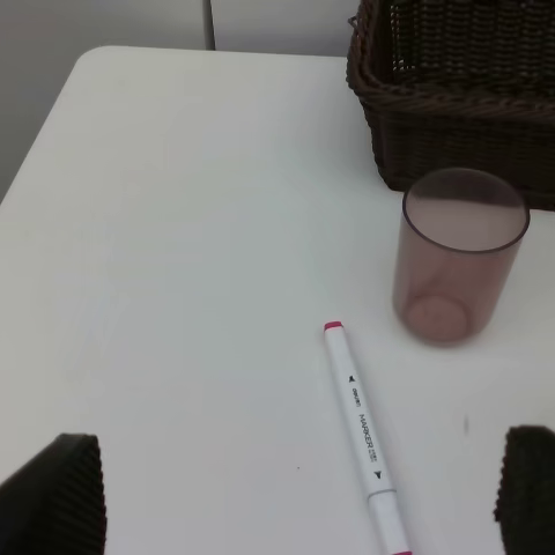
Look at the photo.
**Question:** In this picture, how far from the camera is the marker? Answer in centimeters.
**Answer:** 36.1cm.

**Question:** I'd like the real length of the cup, please. Answer in centimeters.
**Answer:** 10.1cm.

**Question:** How much is the distance from the cup at pixel (460, 254) to the marker at pixel (364, 428)? Answer in centimeters.
**Answer:** 10.1cm.

**Question:** Find the depth of the cup. Answer in centimeters.
**Answer:** 34.0cm.

**Question:** Would a ruler show the cup as wider than 9cm?
**Answer:** No.

